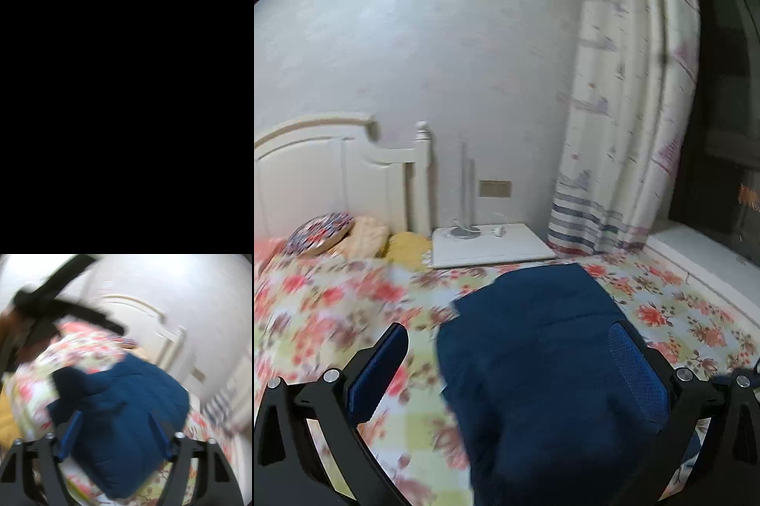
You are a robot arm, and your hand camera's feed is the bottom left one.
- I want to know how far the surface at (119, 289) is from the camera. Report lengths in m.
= 1.355
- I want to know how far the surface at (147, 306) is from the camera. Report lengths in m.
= 1.188
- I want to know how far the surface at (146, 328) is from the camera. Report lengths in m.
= 1.280
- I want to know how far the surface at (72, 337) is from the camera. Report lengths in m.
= 0.565
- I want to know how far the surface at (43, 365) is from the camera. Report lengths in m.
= 0.352
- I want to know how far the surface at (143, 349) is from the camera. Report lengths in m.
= 1.366
